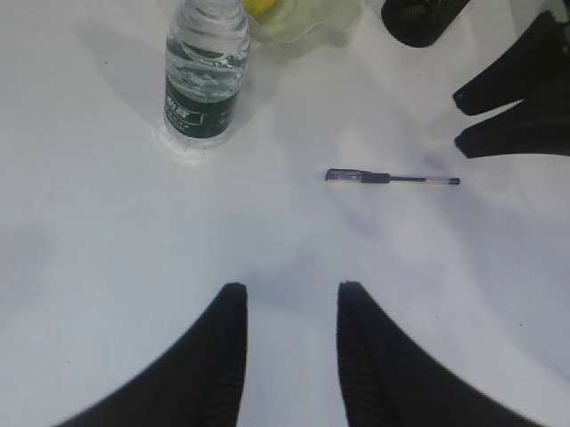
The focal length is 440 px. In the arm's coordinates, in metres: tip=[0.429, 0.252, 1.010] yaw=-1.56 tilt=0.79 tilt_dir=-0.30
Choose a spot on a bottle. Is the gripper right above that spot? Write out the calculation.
Bottle: pixel (208, 33)
Going straight down, the gripper lands at: (193, 351)
Error right in the picture ~ -0.022 m, after correcting for the viewing angle (in raw pixels, the point is right of the landing spot)
Error up in the picture ~ 0.183 m
Picture right, in the arm's axes = (cos(yaw), sin(yaw)) = (cos(-1.56), sin(-1.56)) = (0.011, -1.000)
Picture up, in the arm's axes = (-sin(yaw), cos(yaw)) = (1.000, 0.011)
Move = error right * picture right + error up * picture up = -0.022 * (0.011, -1.000) + 0.183 * (1.000, 0.011) = (0.183, 0.024) m
New position = tip + move = (0.429, 0.252) + (0.183, 0.024) = (0.612, 0.276) m
Distance to move = sqrt(0.183**2 + 0.024**2) = 0.185 m
Lined up (within 0.02 m)? 0.185 >= 0.02, so no
